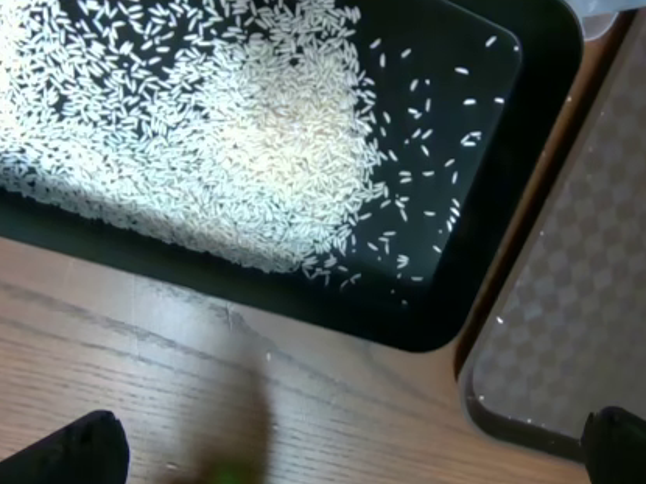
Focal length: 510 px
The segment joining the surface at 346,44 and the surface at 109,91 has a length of 12 cm.
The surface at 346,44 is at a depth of 26 cm.
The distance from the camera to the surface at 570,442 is 34 cm.
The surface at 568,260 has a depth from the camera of 31 cm.
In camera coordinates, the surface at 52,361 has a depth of 29 cm.
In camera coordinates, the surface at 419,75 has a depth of 27 cm.
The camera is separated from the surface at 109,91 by 25 cm.
